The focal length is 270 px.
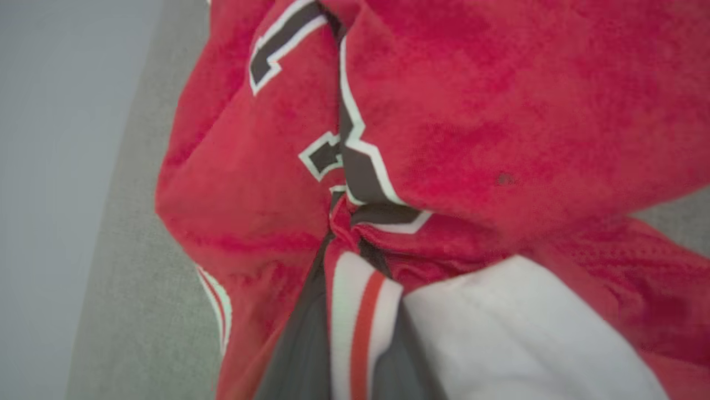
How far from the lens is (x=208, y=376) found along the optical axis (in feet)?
0.46

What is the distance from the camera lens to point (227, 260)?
4.53 inches

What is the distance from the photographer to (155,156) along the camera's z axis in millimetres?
206

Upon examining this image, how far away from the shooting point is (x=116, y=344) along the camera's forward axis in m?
0.18

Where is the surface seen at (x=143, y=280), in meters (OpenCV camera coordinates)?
(-0.136, 0.058, 0.177)

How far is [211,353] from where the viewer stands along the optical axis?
14.2cm

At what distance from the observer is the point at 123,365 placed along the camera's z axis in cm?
16.9

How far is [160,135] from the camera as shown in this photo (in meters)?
0.21

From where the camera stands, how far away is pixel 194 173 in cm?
11.3

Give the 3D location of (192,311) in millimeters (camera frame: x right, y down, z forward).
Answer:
(-90, 67, 153)

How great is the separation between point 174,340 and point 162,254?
5.3 centimetres

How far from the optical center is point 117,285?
189 mm

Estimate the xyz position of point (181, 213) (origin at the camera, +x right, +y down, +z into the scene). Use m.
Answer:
(-0.072, 0.009, 0.115)
